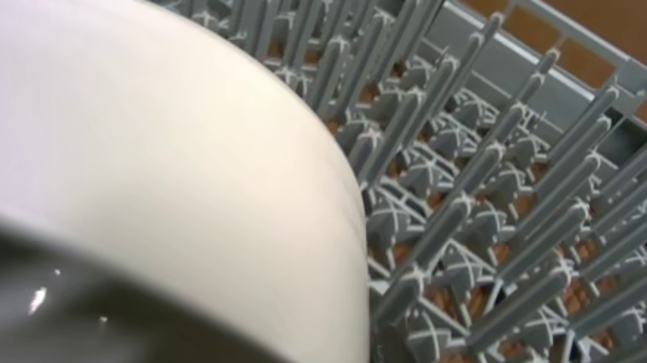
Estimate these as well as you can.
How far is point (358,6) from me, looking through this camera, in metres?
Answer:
0.437 metres.
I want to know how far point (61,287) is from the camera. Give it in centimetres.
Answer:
15.1 centimetres.
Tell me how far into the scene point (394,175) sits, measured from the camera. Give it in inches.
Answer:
13.3 inches.
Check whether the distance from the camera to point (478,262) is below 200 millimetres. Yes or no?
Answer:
No.
